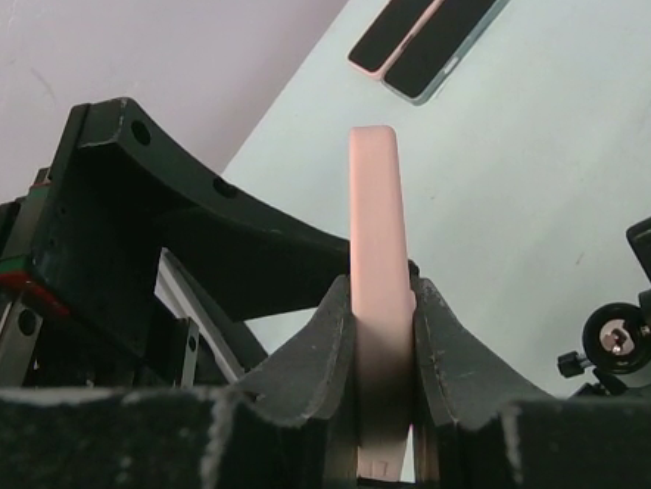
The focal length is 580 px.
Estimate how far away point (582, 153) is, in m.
0.453
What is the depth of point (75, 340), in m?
0.155
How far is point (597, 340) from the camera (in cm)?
21.2
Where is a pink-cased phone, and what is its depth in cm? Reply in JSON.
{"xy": [380, 293], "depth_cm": 11.7}
